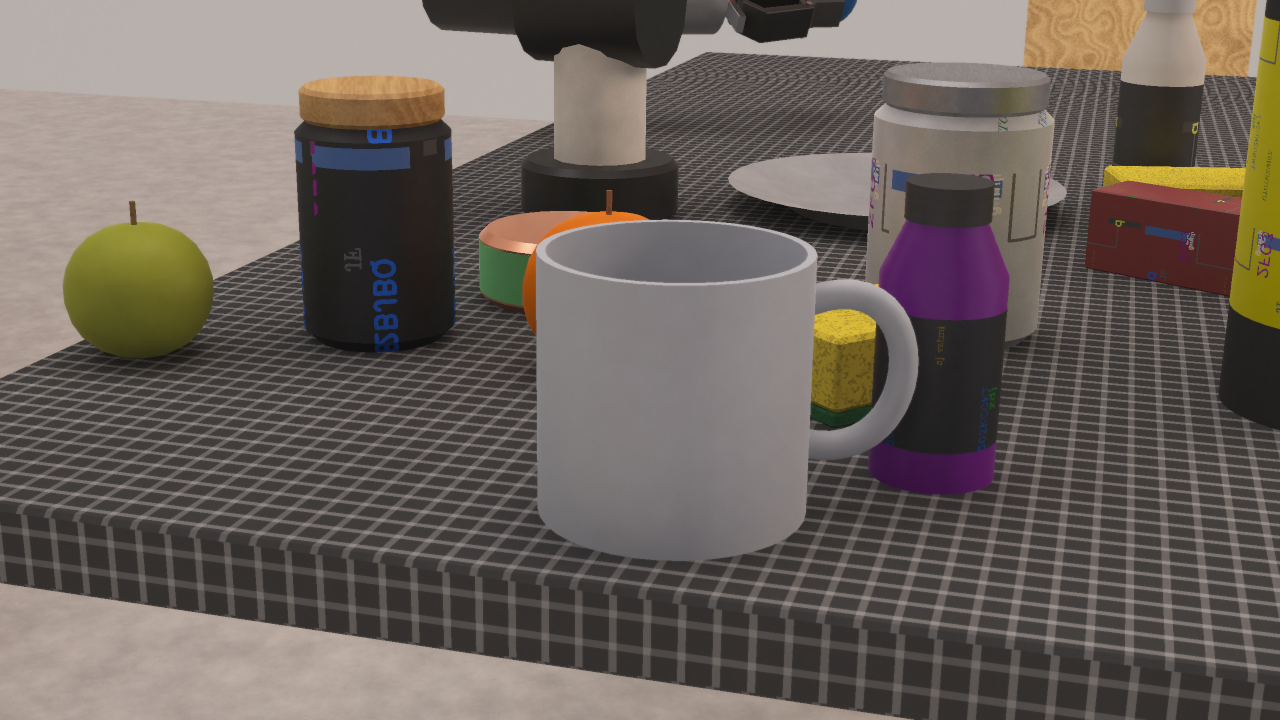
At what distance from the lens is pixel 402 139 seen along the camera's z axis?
2.295 feet

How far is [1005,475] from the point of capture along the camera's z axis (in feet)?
1.95

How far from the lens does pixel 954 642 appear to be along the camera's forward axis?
47.3 centimetres

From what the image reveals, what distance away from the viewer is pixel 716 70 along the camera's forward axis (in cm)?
166.7

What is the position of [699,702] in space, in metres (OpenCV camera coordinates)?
(0.066, 0.379, 1.822)

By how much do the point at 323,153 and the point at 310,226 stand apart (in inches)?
1.38

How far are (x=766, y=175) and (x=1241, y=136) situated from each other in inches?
18.70

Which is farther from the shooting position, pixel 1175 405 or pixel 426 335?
pixel 426 335

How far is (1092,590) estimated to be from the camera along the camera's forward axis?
50.2cm

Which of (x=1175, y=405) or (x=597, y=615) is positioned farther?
(x=1175, y=405)

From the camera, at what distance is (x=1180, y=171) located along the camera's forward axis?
974 mm

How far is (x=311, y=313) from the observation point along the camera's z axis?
730 mm

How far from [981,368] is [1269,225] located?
0.15 m

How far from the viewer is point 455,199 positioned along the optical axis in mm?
1045

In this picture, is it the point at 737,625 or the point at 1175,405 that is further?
the point at 1175,405

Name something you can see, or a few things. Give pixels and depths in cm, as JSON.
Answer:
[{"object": "bottle", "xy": [1161, 89], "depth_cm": 98.8}]

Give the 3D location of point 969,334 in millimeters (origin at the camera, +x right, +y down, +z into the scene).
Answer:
(112, -9, 559)

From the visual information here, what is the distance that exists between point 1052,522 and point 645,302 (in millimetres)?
165
